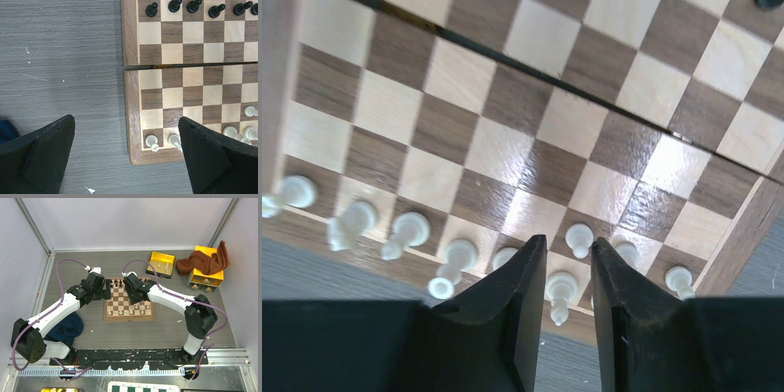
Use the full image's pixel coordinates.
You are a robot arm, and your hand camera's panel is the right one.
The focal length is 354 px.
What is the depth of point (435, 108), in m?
0.181
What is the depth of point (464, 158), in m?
0.191
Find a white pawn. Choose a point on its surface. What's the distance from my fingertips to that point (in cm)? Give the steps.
Where the fingertips would meet: at (566, 243), depth ≈ 14.9 cm
White pawn: at (579, 236), depth ≈ 20.5 cm
Forward = object depth - fingertip depth = 20.5 - 14.9 = 5.6 cm
Right of the fingertips ≈ 0.7 cm
Down from the fingertips ≈ 0.3 cm
Straight-line distance = √(forward² + right² + down²) = √(5.6² + 0.7² + 0.3²) = 5.7 cm
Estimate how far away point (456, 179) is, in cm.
19.5
